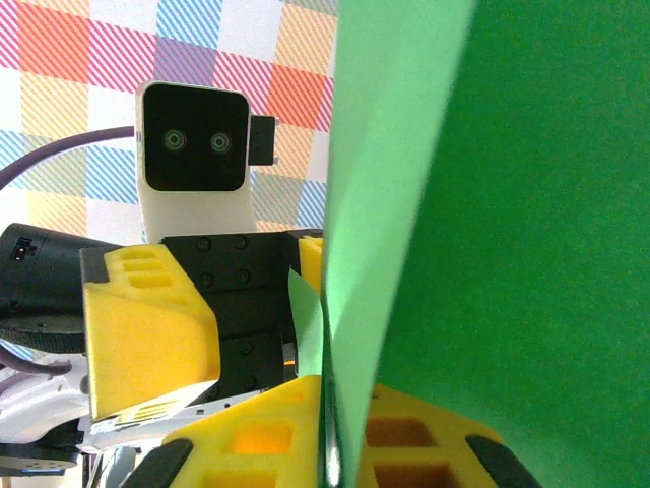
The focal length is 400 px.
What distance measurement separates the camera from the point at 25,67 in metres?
0.551

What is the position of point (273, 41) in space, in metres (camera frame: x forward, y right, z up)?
(0.620, -0.073, 0.319)

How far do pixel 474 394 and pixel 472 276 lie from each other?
0.158 feet

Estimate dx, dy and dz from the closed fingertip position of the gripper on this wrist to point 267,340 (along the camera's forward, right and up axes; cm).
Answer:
(8.6, -2.5, -0.7)

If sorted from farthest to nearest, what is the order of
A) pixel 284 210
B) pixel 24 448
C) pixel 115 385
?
pixel 284 210 > pixel 24 448 > pixel 115 385

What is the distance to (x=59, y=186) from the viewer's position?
608mm

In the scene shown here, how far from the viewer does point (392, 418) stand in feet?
0.231

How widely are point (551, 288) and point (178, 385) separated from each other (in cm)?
13.4

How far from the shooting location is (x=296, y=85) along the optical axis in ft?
2.135

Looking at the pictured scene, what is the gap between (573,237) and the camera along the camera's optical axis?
0.472 feet

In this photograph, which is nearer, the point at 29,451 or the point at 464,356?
the point at 464,356

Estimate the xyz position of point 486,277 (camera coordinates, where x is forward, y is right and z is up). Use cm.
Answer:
(15.0, 6.3, -1.2)

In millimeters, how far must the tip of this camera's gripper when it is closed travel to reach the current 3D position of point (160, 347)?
41

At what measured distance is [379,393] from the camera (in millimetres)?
78

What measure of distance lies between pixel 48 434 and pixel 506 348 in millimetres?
436

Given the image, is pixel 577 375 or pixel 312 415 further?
pixel 577 375

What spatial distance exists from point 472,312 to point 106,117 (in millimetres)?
624

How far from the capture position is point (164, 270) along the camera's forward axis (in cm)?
11.8

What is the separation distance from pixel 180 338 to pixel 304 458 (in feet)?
0.159

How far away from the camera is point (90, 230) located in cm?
64.2

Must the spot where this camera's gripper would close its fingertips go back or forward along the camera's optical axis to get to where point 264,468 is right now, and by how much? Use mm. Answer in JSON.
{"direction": "back", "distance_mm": 35}

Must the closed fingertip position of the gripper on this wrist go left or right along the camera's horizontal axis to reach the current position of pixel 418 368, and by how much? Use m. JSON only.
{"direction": "right", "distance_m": 0.037}

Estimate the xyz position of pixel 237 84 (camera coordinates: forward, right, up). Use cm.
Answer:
(63.1, -13.2, 25.5)

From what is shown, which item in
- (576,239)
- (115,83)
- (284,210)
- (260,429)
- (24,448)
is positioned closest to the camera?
(260,429)

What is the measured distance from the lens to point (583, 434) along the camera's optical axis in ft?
0.512

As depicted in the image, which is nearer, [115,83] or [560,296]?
[560,296]

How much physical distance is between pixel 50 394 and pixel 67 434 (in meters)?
0.121
